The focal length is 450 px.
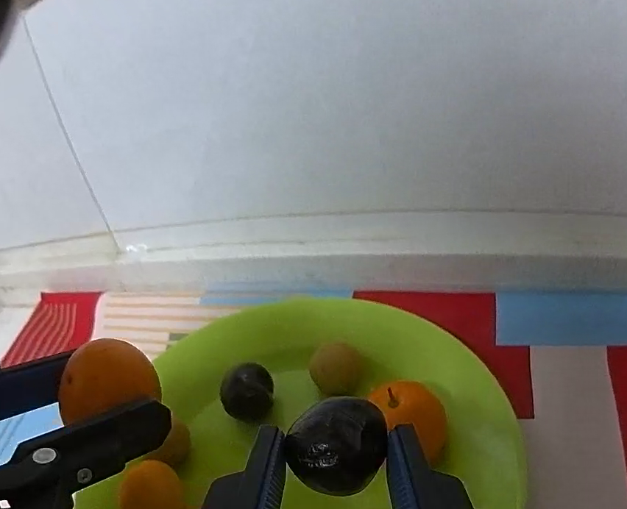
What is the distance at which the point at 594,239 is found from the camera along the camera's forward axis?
224 mm

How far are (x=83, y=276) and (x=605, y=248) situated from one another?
37.9cm

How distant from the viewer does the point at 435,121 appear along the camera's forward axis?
221mm

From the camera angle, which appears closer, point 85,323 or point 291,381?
point 291,381

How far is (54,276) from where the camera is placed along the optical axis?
0.357 metres

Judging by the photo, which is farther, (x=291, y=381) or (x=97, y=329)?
(x=97, y=329)

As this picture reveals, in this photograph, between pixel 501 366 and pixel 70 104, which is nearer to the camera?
pixel 501 366

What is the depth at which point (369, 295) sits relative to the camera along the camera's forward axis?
10.69 inches

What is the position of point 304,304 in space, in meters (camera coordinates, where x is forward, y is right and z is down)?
(0.268, -0.005, 0.029)

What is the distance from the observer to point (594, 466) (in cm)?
16.2

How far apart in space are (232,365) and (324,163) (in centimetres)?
12.6

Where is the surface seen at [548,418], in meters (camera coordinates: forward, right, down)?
(0.191, 0.116, 0.078)

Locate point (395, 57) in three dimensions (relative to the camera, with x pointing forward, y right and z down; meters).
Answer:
(0.206, 0.039, -0.098)

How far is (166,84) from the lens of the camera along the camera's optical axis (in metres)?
0.243

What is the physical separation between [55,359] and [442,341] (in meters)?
0.181

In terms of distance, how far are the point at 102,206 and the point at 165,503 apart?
226 mm

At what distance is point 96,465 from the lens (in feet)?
0.355

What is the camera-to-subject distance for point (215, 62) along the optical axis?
22.9 cm

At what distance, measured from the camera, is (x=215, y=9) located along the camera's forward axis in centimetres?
21.0

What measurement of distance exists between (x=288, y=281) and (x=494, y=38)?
188 millimetres

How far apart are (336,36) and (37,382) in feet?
0.659

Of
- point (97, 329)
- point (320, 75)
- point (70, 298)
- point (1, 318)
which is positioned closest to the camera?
point (320, 75)

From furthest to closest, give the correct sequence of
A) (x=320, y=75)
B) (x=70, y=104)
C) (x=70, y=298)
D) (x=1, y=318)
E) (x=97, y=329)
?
(x=1, y=318) → (x=70, y=298) → (x=97, y=329) → (x=70, y=104) → (x=320, y=75)
